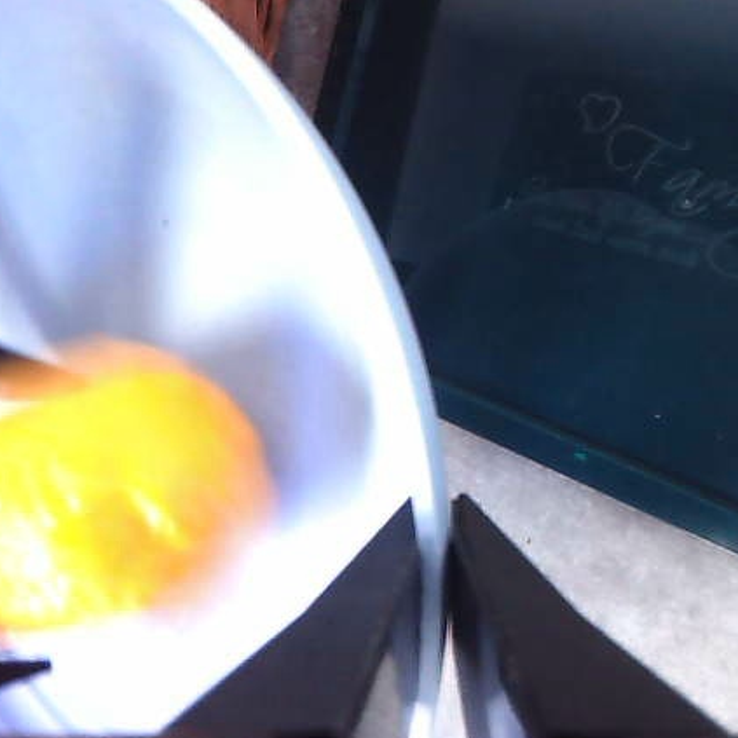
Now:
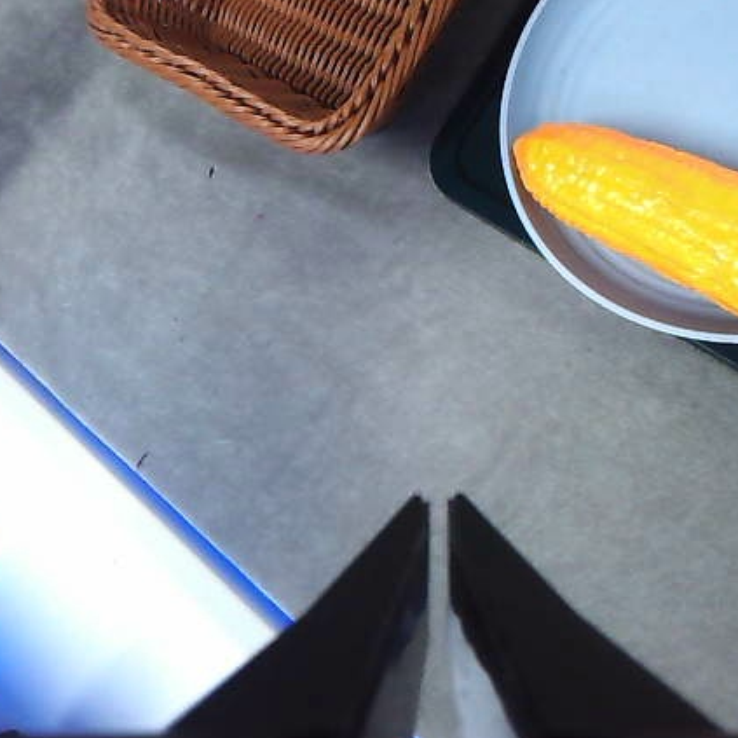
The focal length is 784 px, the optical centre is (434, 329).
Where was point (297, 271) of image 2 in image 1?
hidden
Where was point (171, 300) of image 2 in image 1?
hidden
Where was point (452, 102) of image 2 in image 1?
hidden
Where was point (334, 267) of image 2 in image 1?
hidden
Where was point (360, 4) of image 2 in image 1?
hidden
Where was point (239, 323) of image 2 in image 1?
hidden
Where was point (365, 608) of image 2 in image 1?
on the gripper
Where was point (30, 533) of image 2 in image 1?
out of view
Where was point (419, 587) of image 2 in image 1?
on the gripper
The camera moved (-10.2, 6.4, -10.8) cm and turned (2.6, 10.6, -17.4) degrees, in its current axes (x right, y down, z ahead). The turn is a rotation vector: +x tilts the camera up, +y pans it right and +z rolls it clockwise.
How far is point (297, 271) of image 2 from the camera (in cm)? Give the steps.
Match in image 1: hidden, so can't triangulate
Depth ≈ 40.1 cm
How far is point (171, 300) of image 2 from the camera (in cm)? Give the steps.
Match in image 1: hidden, so can't triangulate
Depth ≈ 42.7 cm
